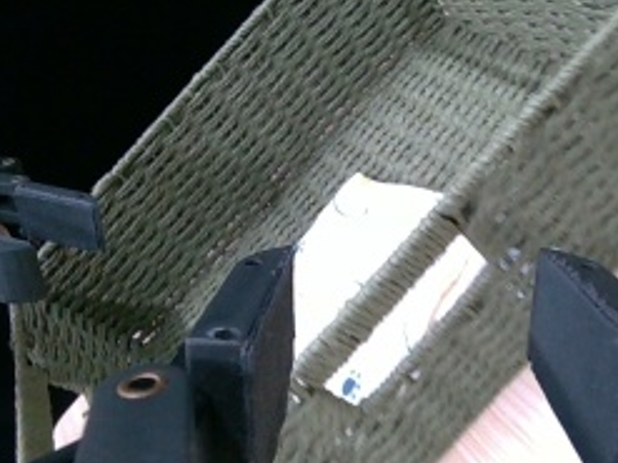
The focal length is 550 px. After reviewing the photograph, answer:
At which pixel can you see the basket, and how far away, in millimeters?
(356, 108), 452 millimeters

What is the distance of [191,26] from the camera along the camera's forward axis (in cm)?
92.2

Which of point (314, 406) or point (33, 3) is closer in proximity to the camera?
point (314, 406)

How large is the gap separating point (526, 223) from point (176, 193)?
28.0 centimetres

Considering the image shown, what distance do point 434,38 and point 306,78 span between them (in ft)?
0.371

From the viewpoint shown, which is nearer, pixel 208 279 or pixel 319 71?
pixel 319 71

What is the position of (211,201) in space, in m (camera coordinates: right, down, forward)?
(-0.075, -0.023, 0.436)

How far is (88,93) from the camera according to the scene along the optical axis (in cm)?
90.9

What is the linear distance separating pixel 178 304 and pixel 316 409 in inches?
10.90

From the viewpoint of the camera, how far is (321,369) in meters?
0.200

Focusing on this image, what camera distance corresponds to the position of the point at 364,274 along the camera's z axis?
13.12 inches

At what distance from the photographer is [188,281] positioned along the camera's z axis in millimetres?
459

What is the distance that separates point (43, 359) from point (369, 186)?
0.768 ft

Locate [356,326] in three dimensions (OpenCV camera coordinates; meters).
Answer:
(0.018, 0.035, 0.198)

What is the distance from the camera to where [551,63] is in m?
0.352

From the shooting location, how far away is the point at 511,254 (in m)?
0.220

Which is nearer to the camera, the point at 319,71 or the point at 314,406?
the point at 314,406

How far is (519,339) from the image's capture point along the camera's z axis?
0.249m
